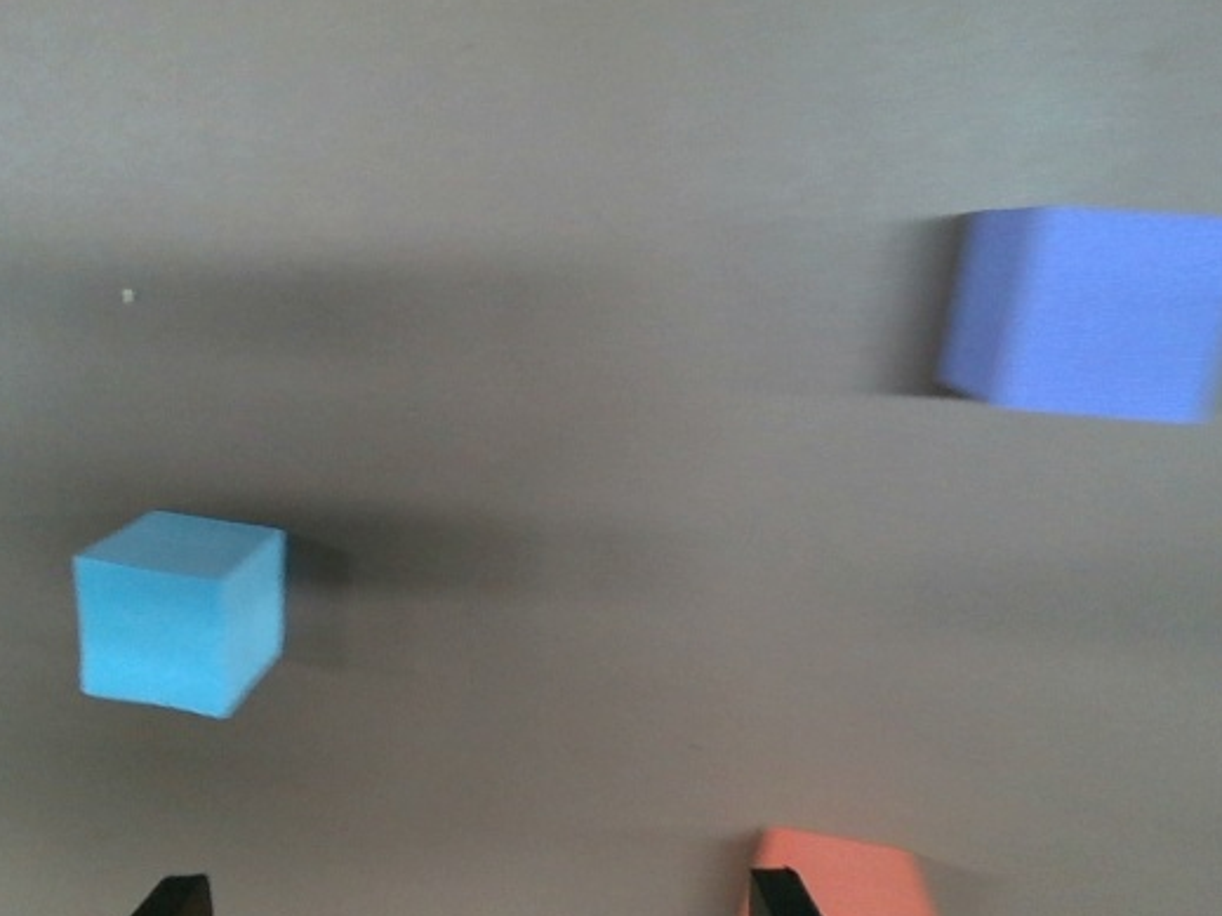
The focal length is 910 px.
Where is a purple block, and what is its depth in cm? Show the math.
Position in the image: (1100, 309)
Edge pixels: (1090, 415), (1108, 210)
Apparent span = sqrt((1108 - 1090)**2 + (415 - 210)**2) = 206 px
Real span ~ 5.9 cm
Distance = focal length * real span / apparent span = 910 * 5.9 / 206 = 26.1 cm
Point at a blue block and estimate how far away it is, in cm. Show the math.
Position in the image: (180, 611)
Edge pixels: (75, 598), (283, 627)
Apparent span = sqrt((283 - 75)**2 + (627 - 598)**2) = 210 px
Real span ~ 8.4 cm
Distance = focal length * real span / apparent span = 910 * 8.4 / 210 = 36.4 cm
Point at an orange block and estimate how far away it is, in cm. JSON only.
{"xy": [848, 914], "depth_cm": 36.8}
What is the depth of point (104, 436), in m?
0.387
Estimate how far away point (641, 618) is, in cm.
38.6
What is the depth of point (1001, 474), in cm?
34.6
